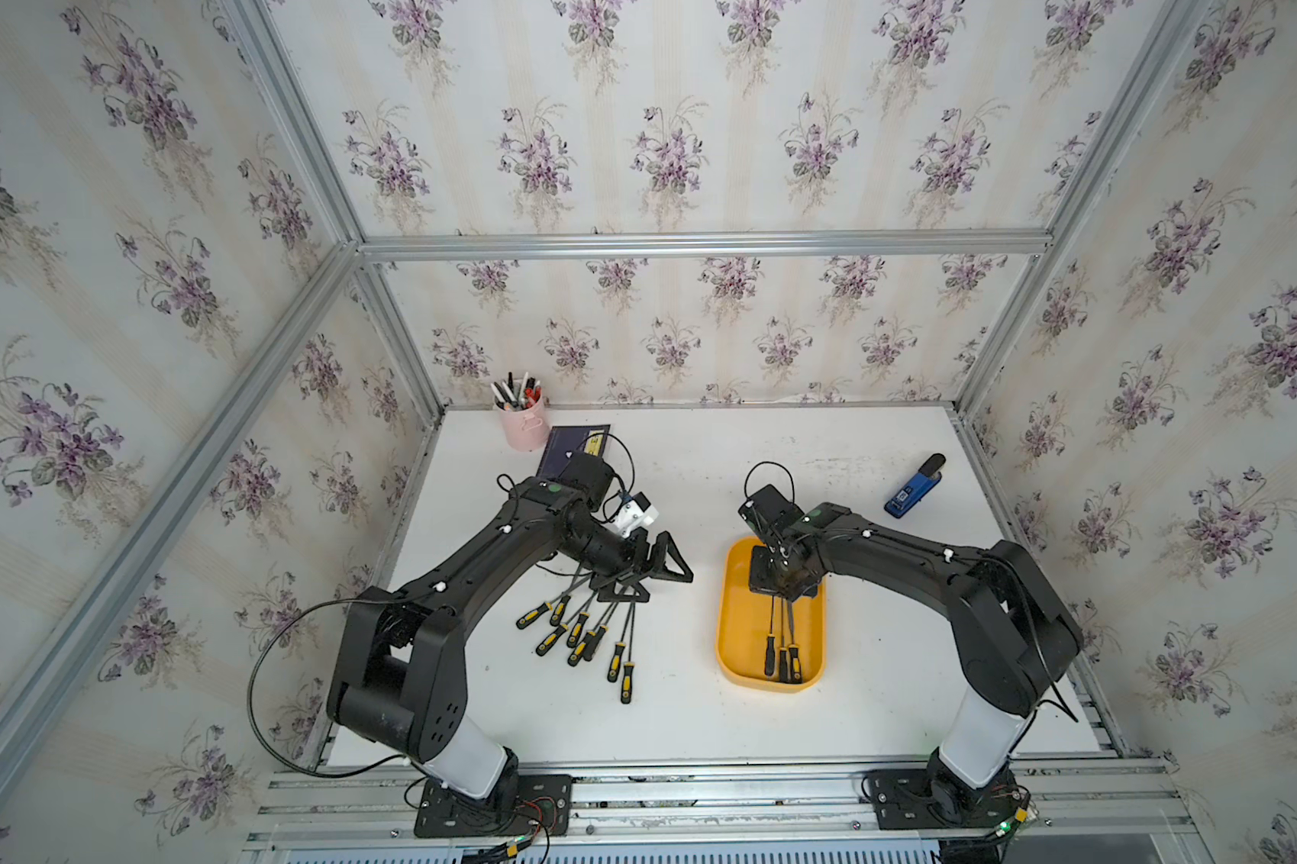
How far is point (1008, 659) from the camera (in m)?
0.47
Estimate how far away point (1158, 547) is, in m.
0.79
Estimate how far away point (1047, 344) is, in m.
1.02
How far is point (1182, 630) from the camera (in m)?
0.76
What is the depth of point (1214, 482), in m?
0.72
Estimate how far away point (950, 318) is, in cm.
111.3
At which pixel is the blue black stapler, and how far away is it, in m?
(928, 475), 1.050 m
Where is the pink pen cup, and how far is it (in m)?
(522, 406), 1.055 m
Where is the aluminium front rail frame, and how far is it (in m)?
(1107, 801), 0.766 m
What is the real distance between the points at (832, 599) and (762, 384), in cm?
50.2
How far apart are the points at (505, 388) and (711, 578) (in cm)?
55.2
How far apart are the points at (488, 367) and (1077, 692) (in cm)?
120.8
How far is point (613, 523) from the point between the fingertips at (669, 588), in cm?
12.5
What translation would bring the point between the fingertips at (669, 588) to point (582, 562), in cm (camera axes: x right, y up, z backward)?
-11.1, 5.0, 7.2
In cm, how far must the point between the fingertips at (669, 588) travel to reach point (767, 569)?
14.7
